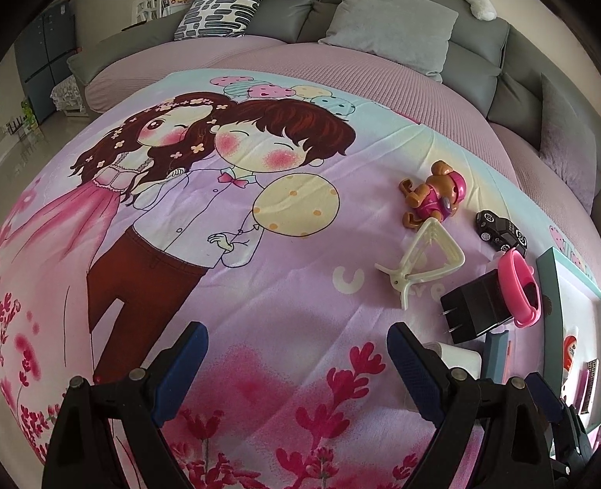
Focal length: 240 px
Prompt: I want to know how far point 483,183 is from the camera. Tell me briefly.
Response: It's about 23 cm away.

Prompt: Find how much deeper point 327,62 is than point 298,387 in this image. Tell me briefly.
Response: by 32 cm

Prompt: Estimate depth: point 126,193. Tell me briefly.
Response: Close to 16 cm.

Prompt: Please report the distance between the lens and point 386,407. Tell me briefly.
Response: Looks like 11 cm.

